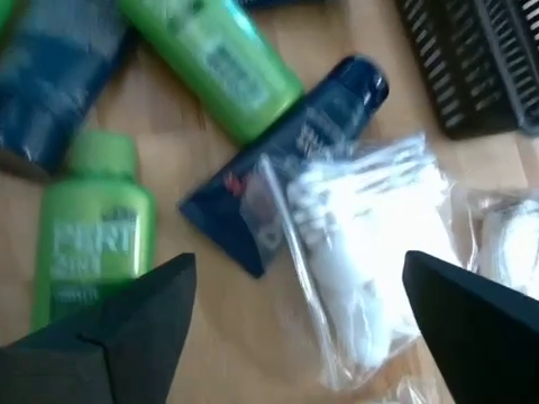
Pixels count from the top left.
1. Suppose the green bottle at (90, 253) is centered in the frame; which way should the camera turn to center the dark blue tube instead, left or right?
Right
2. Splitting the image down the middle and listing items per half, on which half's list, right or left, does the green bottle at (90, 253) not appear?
Right
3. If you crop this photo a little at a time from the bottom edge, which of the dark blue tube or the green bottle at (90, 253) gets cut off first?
The green bottle
